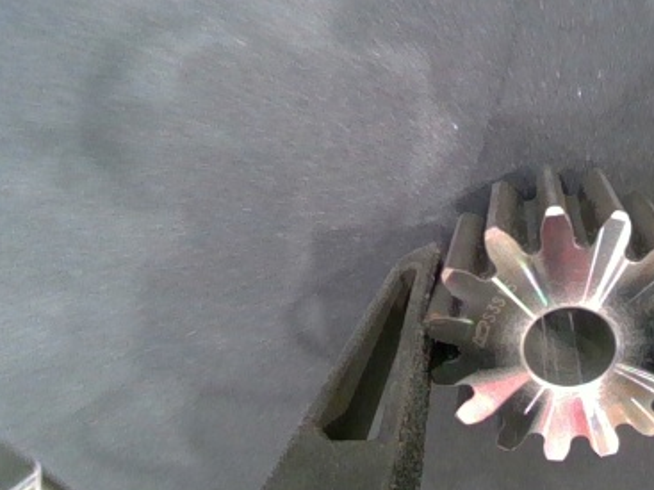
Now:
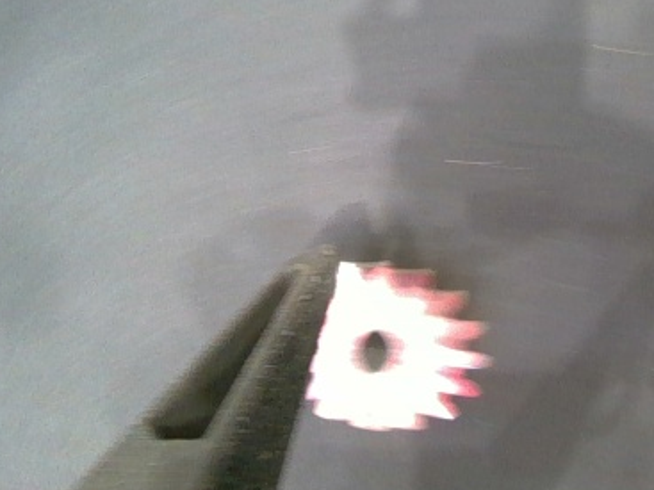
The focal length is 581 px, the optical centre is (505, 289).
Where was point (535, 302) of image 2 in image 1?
out of view
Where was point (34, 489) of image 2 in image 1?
[3, 389]
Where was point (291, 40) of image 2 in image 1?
out of view
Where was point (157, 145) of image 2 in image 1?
[307, 7]
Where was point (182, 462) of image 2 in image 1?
on the gripper
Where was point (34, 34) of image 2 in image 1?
out of view
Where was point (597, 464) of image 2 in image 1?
out of view
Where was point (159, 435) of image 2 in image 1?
on the gripper
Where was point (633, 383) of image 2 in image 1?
out of view
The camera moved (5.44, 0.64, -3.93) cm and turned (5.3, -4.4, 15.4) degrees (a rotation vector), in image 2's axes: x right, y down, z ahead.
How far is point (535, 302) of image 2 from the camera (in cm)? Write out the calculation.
Same point in image 1: out of view, so can't triangulate
Estimated depth ≈ 17.9 cm
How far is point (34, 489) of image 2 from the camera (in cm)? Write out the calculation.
Same point in image 1: (3, 389)
Lens distortion: small
Corrected for the turn = (3, 389) rotated by (-5.3, 4.4, -15.4) degrees = (112, 559)
Shift in x = 112 - 34 = 78 px
Pixels from centre = 112 - 505 = -393 px
Depth = (focal length · move right - pixels from centre · move ahead) / shift = (581 · 5.44 - (-393) · (-3.93)) / 78 = (3160.64 - 1544.49) / 78 = 1616.15 / 78 = 20.7 cm
